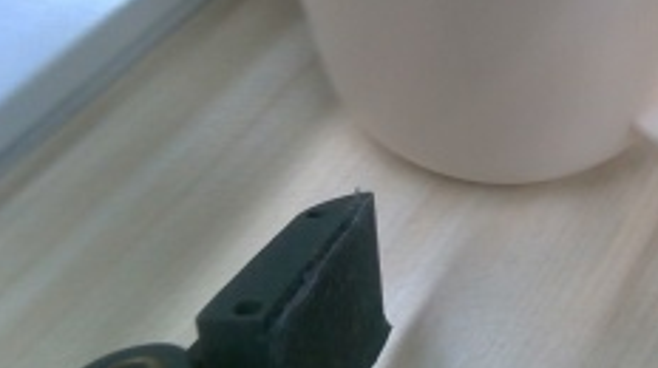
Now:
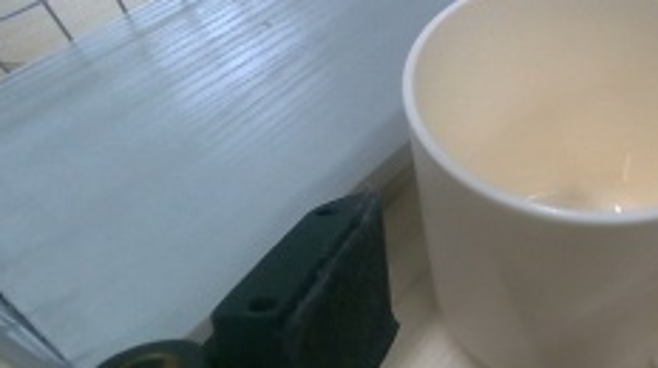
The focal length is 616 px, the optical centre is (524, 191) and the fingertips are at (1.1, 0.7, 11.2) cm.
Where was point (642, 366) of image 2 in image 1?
[619, 135]
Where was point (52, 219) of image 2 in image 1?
out of view
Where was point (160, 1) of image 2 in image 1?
out of view
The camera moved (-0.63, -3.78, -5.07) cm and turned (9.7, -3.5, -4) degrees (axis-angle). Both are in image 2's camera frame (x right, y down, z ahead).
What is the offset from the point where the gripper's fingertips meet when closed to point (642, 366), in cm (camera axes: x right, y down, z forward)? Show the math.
In image 1: (619, 135)
Lens distortion: small
With the camera's turn undone = (619, 135) rotated by (-9.7, 3.5, 4) degrees = (658, 248)
Disparity in y = 248 - 366 = -118 px
Pixels from centre = 248 - 191 = 57 px
Depth = (focal length · move down - pixels from centre · move ahead) / disparity = (616 · (-3.78) - 57 · (-5.07)) / (-118) = (-2328.48 - (-288.99)) / (-118) = -2039.49 / (-118) = 17.3 cm
Right of the camera = (x - centre x) · depth / focal length = (642 - 524) · 17.3 / 616 = 3.3 cm
Down from the camera = (y - centre y) · depth / focal length = (366 - 191) · 17.3 / 616 = 4.9 cm
Offset = (right, down, depth) - fingertips = (3.3, 4.9, 17.3) - (1.1, 0.7, 11.2) = (2.2, 4.2, 6.1) cm
Would closing now pinch that exact spot? no
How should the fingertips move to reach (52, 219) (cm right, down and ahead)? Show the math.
In image 1: out of view, so can't triangulate
Depth by eye ≈ 20.0 cm
Right of the camera ≈ -15.5 cm
Down from the camera ≈ 0.9 cm
Offset = (right, down, depth) - fingertips = (-15.5, 0.9, 20.0) - (1.1, 0.7, 11.2) = (-16.6, 0.2, 8.8) cm
Would closing now pinch that exact spot? no
